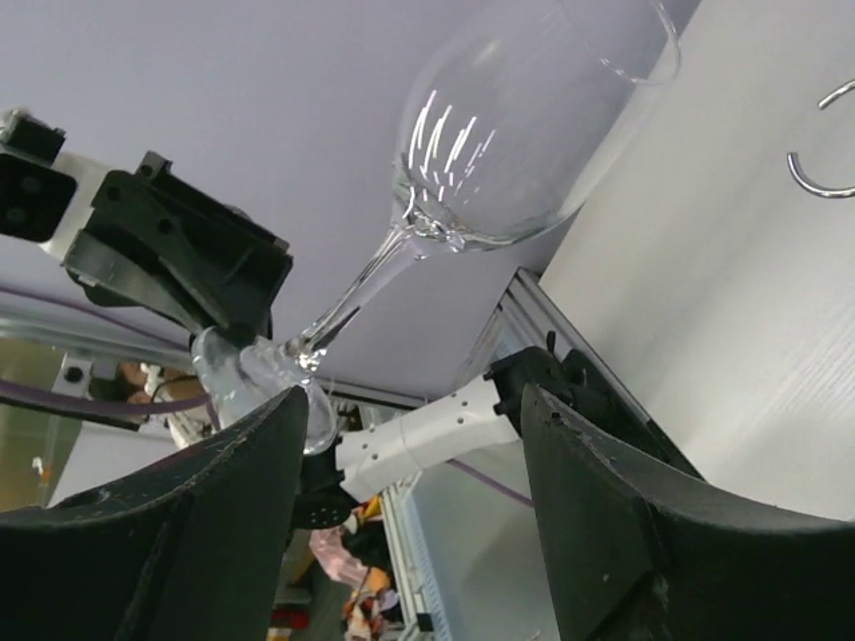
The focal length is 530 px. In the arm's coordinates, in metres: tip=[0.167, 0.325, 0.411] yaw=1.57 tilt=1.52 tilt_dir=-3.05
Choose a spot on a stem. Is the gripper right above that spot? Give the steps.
Stem: at (396, 254)
Where the gripper would land: right of the image
Offset right in the image ≈ -0.024 m
Offset up in the image ≈ 0.074 m
Image right, in the arm's axes = (cos(yaw), sin(yaw)) = (cos(1.57), sin(1.57)) = (0.001, 1.000)
Image up, in the arm's axes = (-sin(yaw), cos(yaw)) = (-1.000, 0.001)
Move = offset right × image right + offset up × image up = -0.024 × (0.001, 1.000) + 0.074 × (-1.000, 0.001) = (-0.074, -0.024) m
Goal = tip + move = (0.167, 0.325) + (-0.074, -0.024) = (0.093, 0.301) m
Length of the move = √((-0.074)² + (-0.024)²) = 0.078 m
Lined up (within 0.02 m)? 0.078 ≥ 0.02, so no
